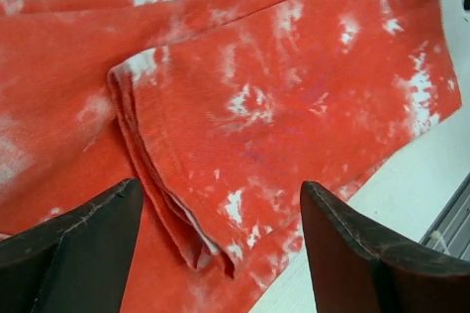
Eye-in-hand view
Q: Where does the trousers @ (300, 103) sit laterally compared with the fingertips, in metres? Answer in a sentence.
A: The TCP must translate sideways to align with the trousers @ (300, 103), by 0.055 m right.
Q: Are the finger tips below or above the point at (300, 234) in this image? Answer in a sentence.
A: The finger tips appear above the point at (300, 234) in the image.
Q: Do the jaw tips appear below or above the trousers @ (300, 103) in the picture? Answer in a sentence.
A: The jaw tips appear below the trousers @ (300, 103) in the picture.
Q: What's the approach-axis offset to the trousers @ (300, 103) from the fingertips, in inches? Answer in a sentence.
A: Moving straight along its axis, the tool tip reaches the level of the trousers @ (300, 103) after 5.4 in.
